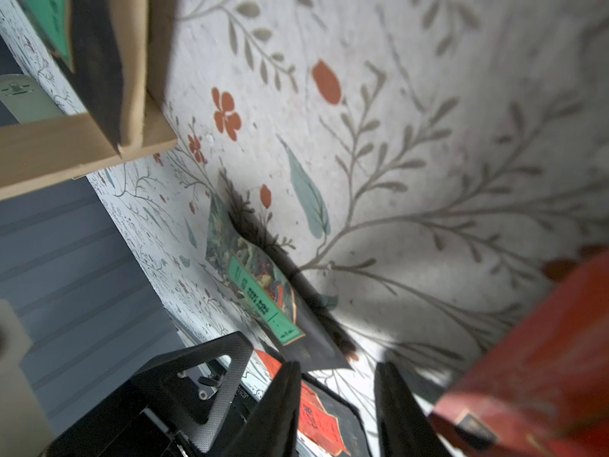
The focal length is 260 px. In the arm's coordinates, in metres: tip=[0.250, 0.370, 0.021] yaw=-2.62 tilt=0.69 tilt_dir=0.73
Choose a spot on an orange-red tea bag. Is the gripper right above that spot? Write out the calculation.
Orange-red tea bag: pixel (603, 341)
Going straight down, the gripper lands at: (360, 350)
Error right in the image ≈ 0.049 m
Error up in the image ≈ 0.055 m
Image right, in the arm's axes = (cos(yaw), sin(yaw)) = (cos(-2.62), sin(-2.62)) = (-0.867, -0.498)
Image up, in the arm's axes = (-sin(yaw), cos(yaw)) = (0.498, -0.867)
Move = error right * image right + error up * image up = 0.049 * (-0.867, -0.498) + 0.055 * (0.498, -0.867) = (-0.015, -0.072) m
Target = tip + move = (0.250, 0.370) + (-0.015, -0.072) = (0.235, 0.298) m
Distance to move = sqrt((-0.015)^2 + (-0.072)^2) = 0.074 m
Lined up (within 0.02 m)? 0.074 >= 0.02, so no
